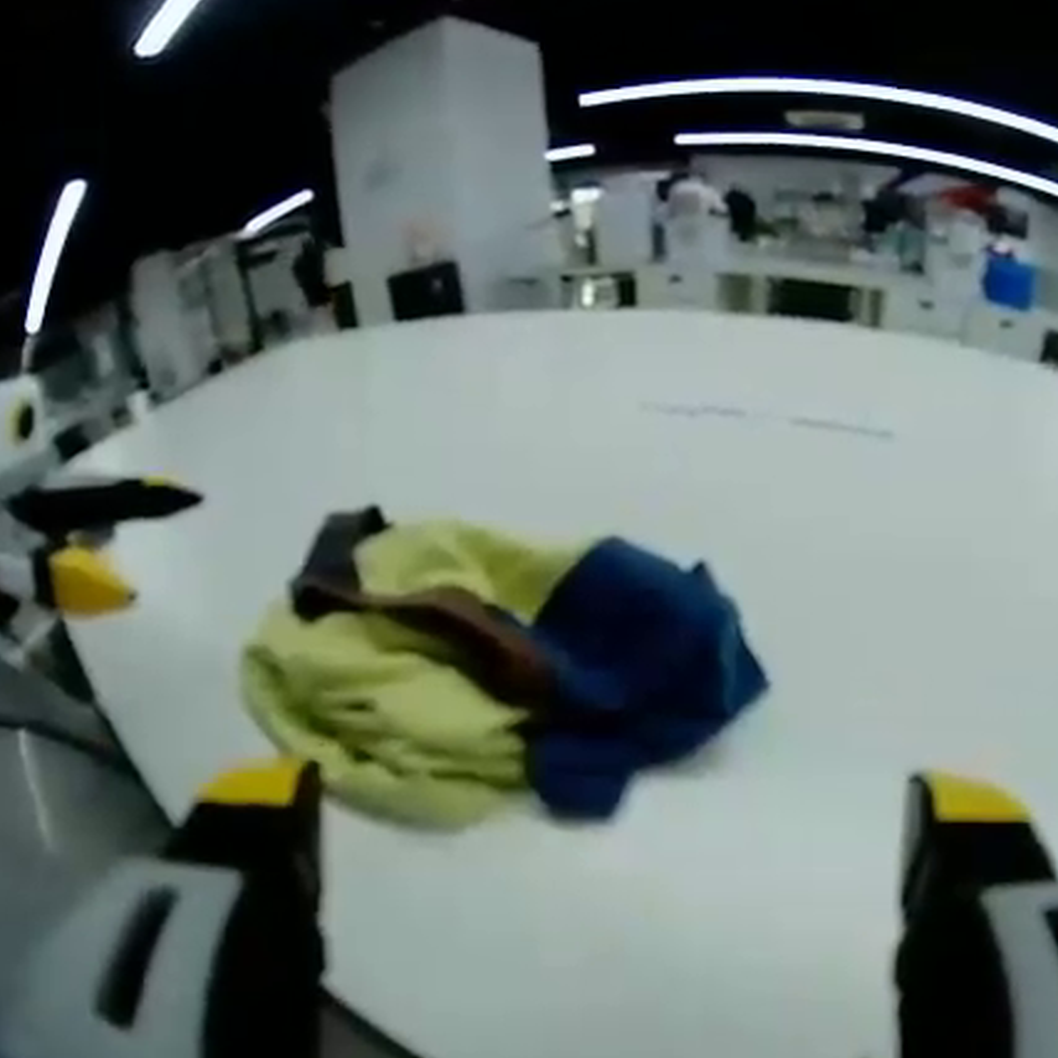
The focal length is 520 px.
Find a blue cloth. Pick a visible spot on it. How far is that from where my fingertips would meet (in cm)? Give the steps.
Where the fingertips would meet: pixel (647, 743), depth ≈ 12.8 cm
Blue cloth: pixel (655, 665), depth ≈ 21.0 cm
Forward = object depth - fingertip depth = 21.0 - 12.8 = 8.2 cm
Right of the fingertips ≈ 1.0 cm
Down from the fingertips ≈ 0.0 cm
Distance = √(forward² + right² + down²) = √(8.2² + 1.0² + 0.0²) = 8.3 cm
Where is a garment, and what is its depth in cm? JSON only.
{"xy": [457, 665], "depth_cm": 21.4}
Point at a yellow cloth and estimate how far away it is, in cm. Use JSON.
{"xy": [358, 695], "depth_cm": 20.5}
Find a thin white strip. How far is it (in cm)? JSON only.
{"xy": [692, 137], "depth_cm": 460.0}
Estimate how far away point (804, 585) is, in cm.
29.5
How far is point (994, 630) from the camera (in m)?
0.240
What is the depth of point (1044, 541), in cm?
30.2
